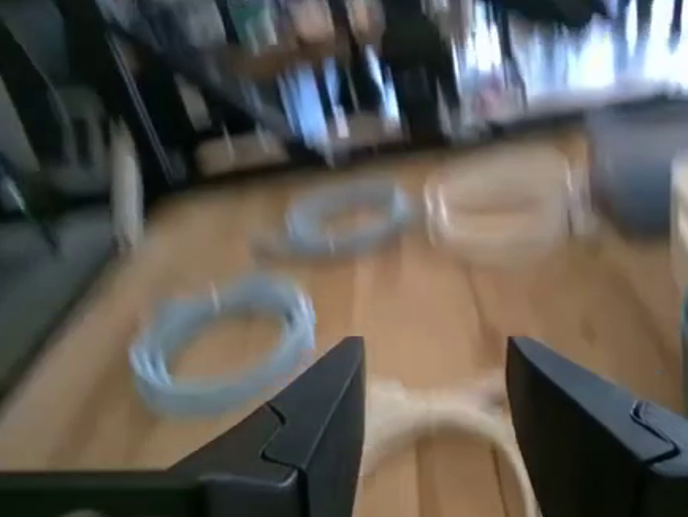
| the white coil located at x=441, y=438 ahead of fingertips along the gripper's axis (mm) | 155 |
| up-down alignment to the white coil located at x=441, y=438, tool frame (mm; positive means up) | -140 |
